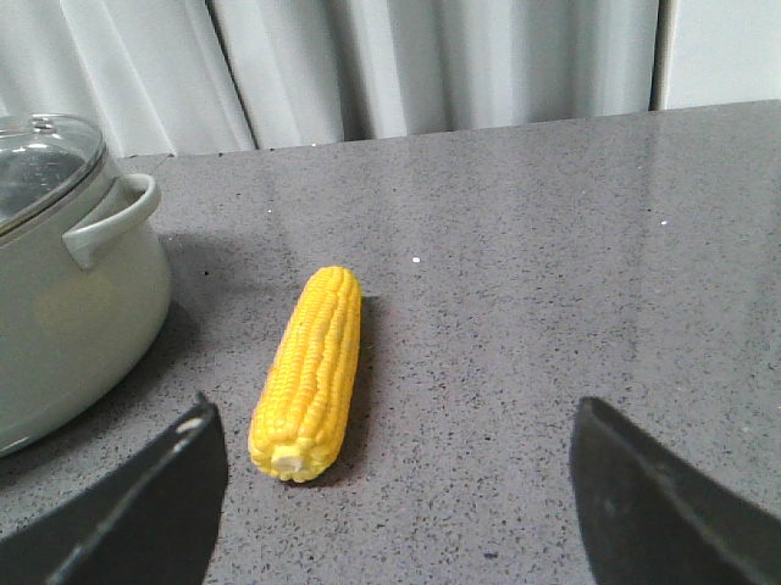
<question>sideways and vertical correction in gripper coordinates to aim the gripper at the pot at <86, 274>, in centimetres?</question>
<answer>The gripper should go 17.9cm to the left and 5.0cm down.</answer>
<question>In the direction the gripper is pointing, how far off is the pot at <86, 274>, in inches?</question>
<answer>About 9.3in, forward only.</answer>
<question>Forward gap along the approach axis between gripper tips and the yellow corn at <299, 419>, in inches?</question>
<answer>Roughly 6.1in ahead of the tips.</answer>
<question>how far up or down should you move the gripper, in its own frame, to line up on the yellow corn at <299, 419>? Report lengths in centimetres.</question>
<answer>It's 9.9cm down in the gripper's frame.</answer>
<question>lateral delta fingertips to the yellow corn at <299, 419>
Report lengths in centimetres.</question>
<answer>4.6cm to the left.</answer>
